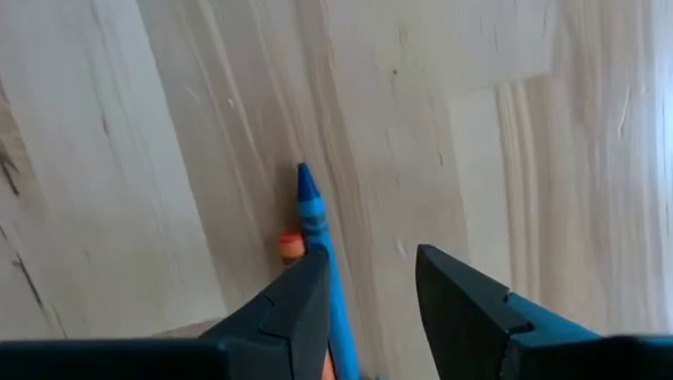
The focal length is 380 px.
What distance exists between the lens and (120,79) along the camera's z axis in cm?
11.5

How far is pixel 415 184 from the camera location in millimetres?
128

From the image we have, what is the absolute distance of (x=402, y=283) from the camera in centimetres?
13.3

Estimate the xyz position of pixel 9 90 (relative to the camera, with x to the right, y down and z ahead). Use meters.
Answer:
(-0.097, -0.029, 0.112)

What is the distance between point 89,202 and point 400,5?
4.59 inches

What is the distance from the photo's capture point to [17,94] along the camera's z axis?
0.113m

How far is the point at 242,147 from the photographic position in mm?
121

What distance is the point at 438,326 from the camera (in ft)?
0.283

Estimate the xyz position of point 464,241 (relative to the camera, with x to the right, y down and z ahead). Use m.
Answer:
(0.046, 0.018, 0.133)

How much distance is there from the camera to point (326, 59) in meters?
0.120

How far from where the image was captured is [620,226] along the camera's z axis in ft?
0.454

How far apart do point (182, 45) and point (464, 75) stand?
0.090m

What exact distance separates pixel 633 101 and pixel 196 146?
0.500 feet

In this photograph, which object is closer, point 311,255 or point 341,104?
point 311,255

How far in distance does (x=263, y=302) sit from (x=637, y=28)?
0.153 meters

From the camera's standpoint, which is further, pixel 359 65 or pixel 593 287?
pixel 593 287

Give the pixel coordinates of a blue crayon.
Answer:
(337, 304)
